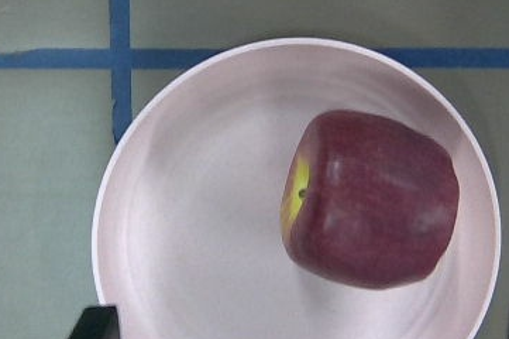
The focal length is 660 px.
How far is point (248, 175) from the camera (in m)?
0.331
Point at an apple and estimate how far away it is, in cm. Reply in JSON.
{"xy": [368, 213], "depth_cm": 25.9}
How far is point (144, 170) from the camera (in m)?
0.320
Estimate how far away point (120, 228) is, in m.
0.322
